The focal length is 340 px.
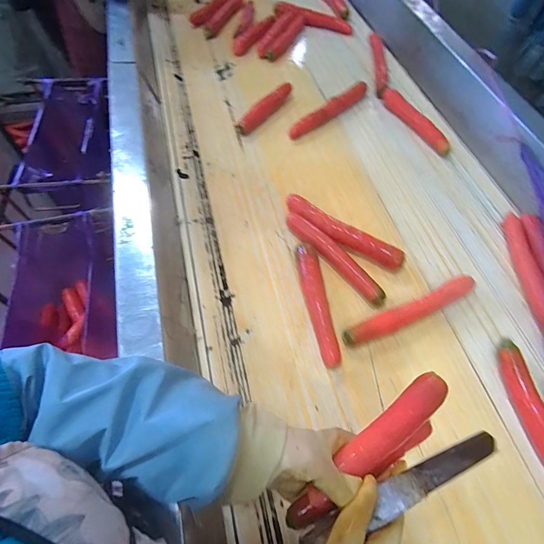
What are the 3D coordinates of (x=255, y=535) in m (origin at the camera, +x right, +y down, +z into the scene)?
(-0.019, 0.307, 0.400)

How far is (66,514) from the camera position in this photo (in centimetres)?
18.8

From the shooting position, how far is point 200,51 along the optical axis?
101.4 centimetres

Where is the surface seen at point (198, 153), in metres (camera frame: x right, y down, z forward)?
(-0.165, -0.265, 0.767)

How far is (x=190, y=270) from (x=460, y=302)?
1.528 feet

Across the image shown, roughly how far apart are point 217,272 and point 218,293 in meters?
0.042

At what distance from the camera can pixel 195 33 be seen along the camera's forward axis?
106.9 cm

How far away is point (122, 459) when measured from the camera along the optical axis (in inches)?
10.61

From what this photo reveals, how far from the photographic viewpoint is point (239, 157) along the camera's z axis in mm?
762

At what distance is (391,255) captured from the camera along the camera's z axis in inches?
23.27

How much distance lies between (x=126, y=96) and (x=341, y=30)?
76.1 centimetres

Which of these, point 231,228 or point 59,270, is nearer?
point 231,228

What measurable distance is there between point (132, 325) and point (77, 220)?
1.513 feet

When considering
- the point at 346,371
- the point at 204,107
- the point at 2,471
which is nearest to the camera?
the point at 2,471

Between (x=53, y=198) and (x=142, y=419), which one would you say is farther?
(x=53, y=198)

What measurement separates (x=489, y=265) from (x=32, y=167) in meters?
1.066

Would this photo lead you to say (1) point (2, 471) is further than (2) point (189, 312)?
No

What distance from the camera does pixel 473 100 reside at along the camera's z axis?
0.731 metres

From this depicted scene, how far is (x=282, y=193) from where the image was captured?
70.7 cm

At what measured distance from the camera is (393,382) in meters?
0.506

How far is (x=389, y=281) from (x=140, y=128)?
535mm

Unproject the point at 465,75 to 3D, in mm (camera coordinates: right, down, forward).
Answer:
(421, -427, 744)

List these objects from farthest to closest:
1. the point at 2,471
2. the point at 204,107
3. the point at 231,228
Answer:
the point at 204,107
the point at 231,228
the point at 2,471
